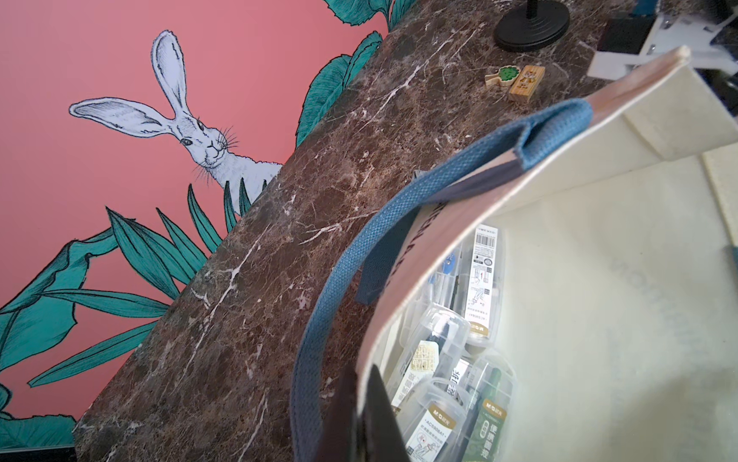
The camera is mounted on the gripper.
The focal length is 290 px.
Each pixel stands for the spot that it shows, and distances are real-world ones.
The vector from the point at (488, 31) to the point at (111, 49) has a length of 62.4 cm.
From the viewpoint of this photo, the point at (183, 314) is 51.8 cm away.
From the point at (667, 16) to the point at (183, 314) it is 90.6 cm.
The range from the camera to the point at (202, 437) is 40.2 cm.
